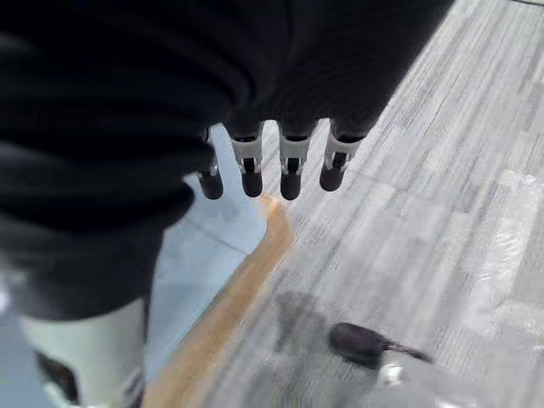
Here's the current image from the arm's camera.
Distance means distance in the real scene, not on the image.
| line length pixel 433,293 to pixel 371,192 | 24 centimetres |
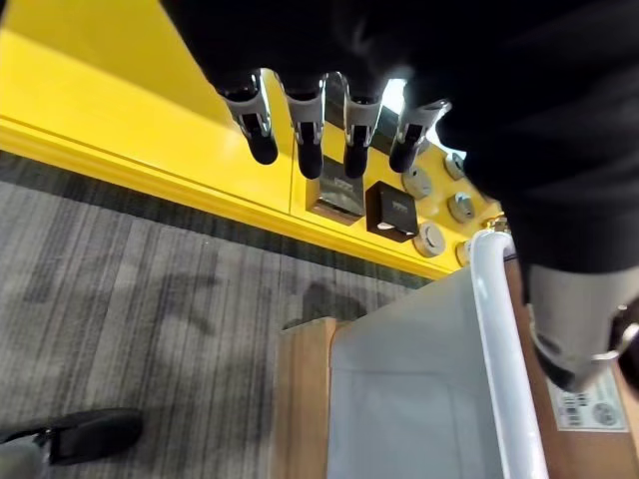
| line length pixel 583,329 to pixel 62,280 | 62 centimetres |
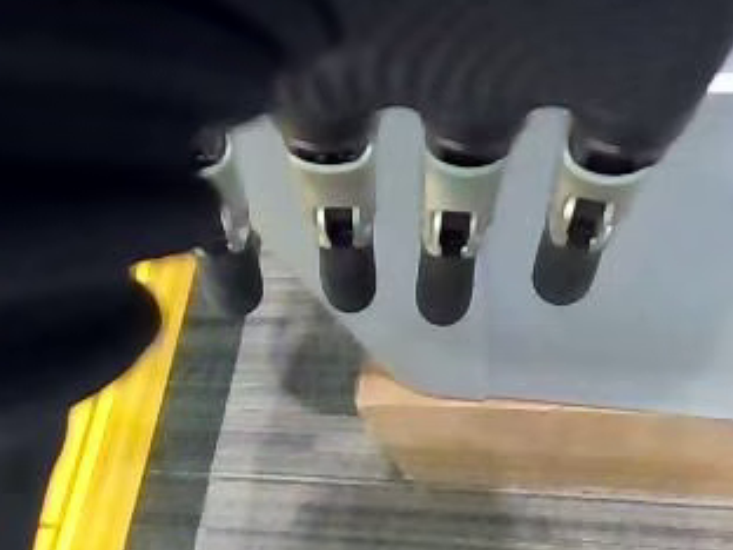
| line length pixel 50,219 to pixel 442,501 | 55 centimetres |
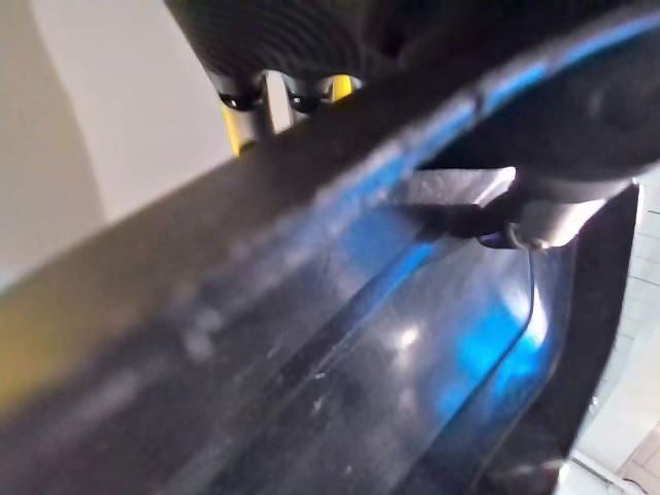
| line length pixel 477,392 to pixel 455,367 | 2 centimetres |
